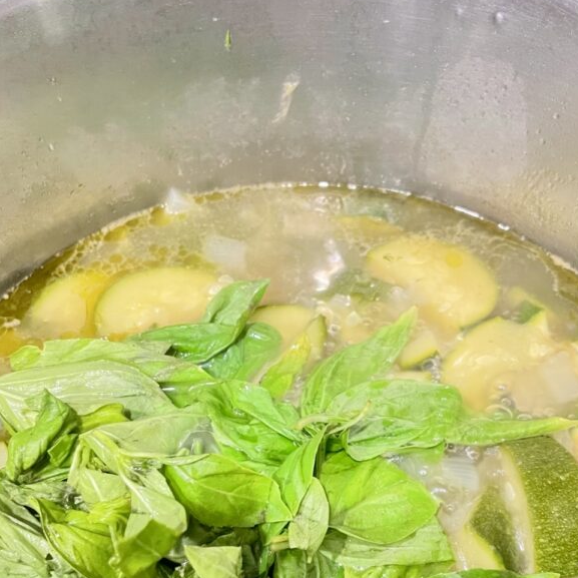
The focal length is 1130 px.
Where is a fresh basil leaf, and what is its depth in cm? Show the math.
Pixel: (421, 420)
Opposite edges: (327, 412), (573, 424)
Span in pixels = sqrt((573 - 327)^2 + (424 - 412)^2) = 246 px
True span: about 7.0 cm
Depth = focal length * true span / span in pixels = 1130 * 7.0 / 246 = 32.2 cm
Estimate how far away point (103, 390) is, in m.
0.326
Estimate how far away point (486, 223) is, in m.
0.417
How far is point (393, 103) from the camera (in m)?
0.399
